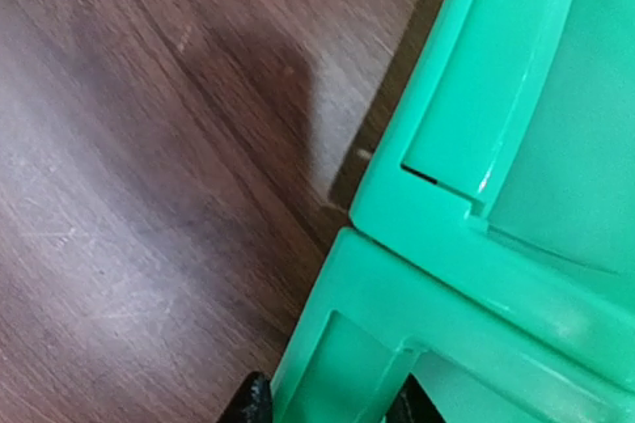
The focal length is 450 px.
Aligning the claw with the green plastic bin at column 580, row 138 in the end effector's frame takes 0.08 m to the right and 0.04 m up.
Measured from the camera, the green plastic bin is 0.12 m away.
